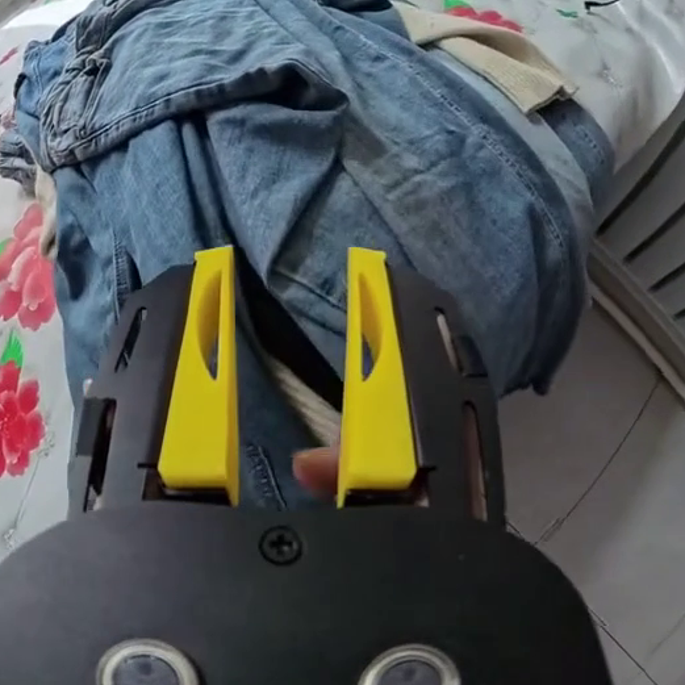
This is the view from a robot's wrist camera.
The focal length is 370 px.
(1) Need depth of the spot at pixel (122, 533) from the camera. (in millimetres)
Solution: 48 mm.
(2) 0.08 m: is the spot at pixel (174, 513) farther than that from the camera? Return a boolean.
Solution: False
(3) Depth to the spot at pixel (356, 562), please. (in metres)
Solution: 0.052 m.
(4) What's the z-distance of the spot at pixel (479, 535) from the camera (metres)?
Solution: 0.056 m.
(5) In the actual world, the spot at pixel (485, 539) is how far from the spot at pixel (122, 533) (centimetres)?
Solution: 5.6 cm.
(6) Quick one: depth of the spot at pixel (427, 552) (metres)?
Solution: 0.054 m.
